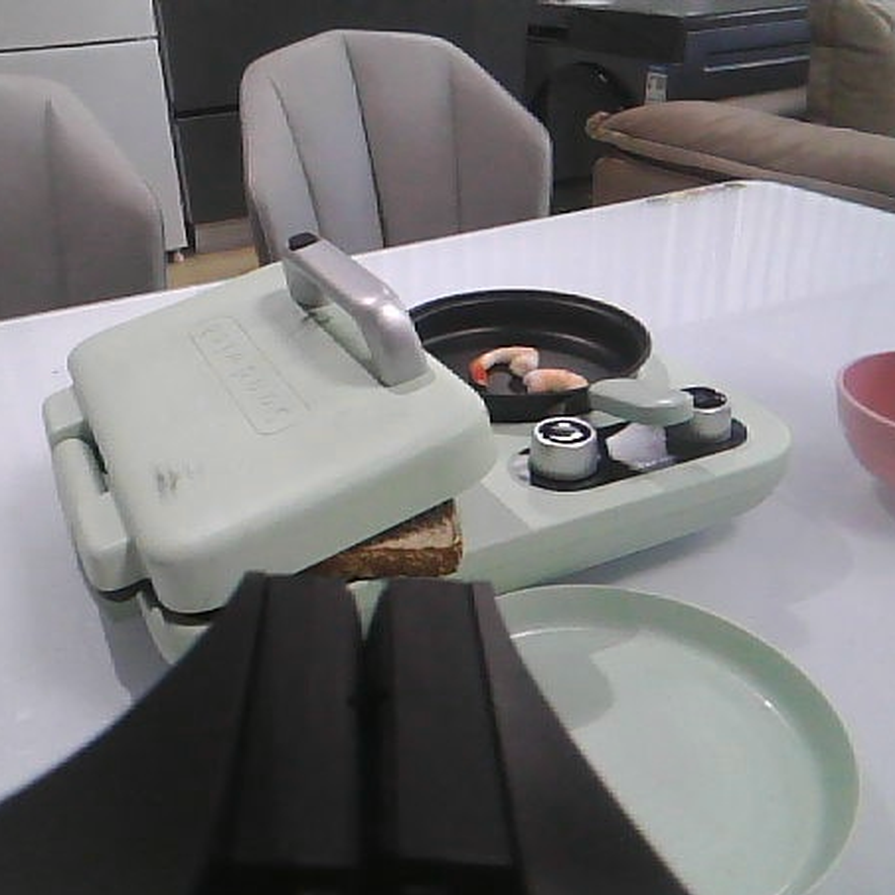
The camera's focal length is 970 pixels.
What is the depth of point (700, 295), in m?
0.855
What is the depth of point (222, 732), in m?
0.080
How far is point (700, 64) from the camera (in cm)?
204.6
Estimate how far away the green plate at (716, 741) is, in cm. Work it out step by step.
Real span ≈ 15.6 cm
Opposite edges: (600, 587), (818, 878)
Span in pixels = √((818 - 600)² + (878 - 587)²) = 364 px
Depth = focal length × real span / span in pixels = 970 × 15.6 / 364 = 41.6 cm
